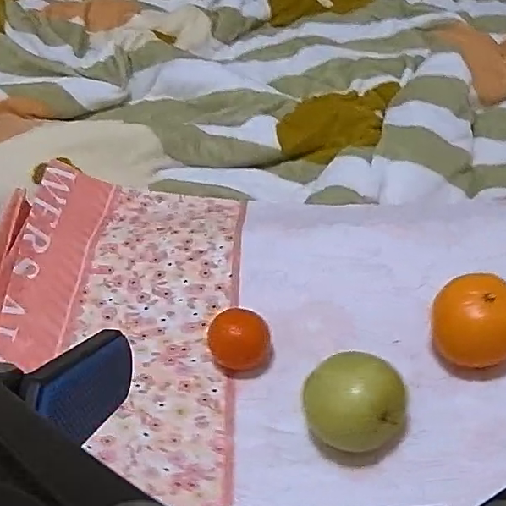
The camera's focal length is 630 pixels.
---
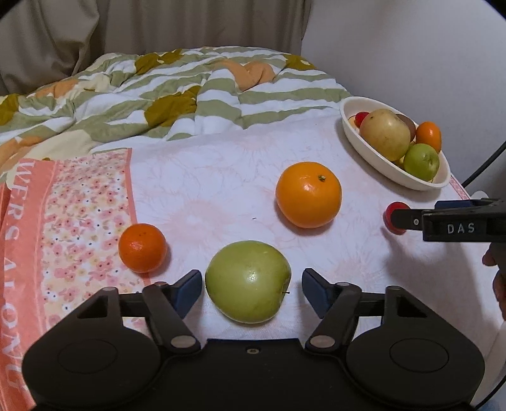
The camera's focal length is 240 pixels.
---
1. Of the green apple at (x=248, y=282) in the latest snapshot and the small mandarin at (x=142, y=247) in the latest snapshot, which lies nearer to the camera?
the green apple
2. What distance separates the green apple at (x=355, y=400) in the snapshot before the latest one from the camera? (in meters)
0.305 m
